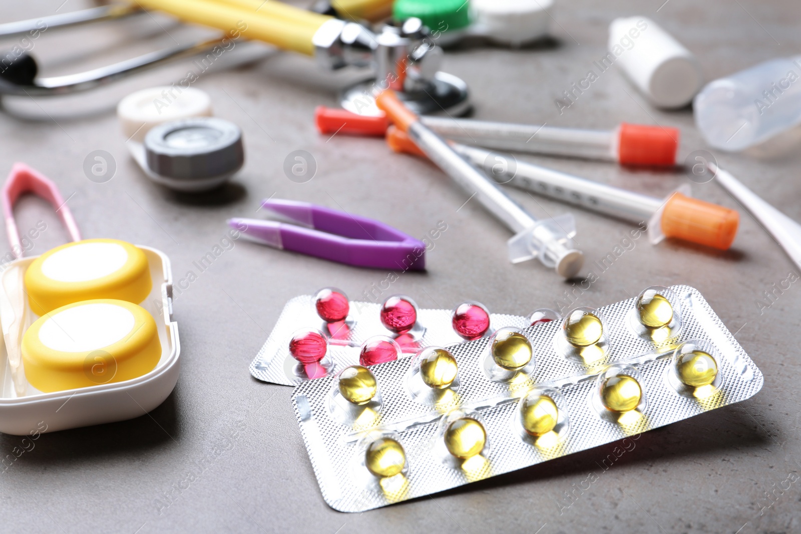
Query: Please compare the yellow contact lens case cap located at column 90, row 345 and the plastic syringe located at column 526, row 137 and say which is nearer to the camera.
Result: the yellow contact lens case cap
Query: Please work out how wide the purple tweezers located at column 334, row 235 is. [m]
Result: 0.012 m
Query: Which is bigger in real life, the yellow contact lens case cap located at column 90, row 345 or the plastic syringe located at column 526, row 137?
Result: the plastic syringe
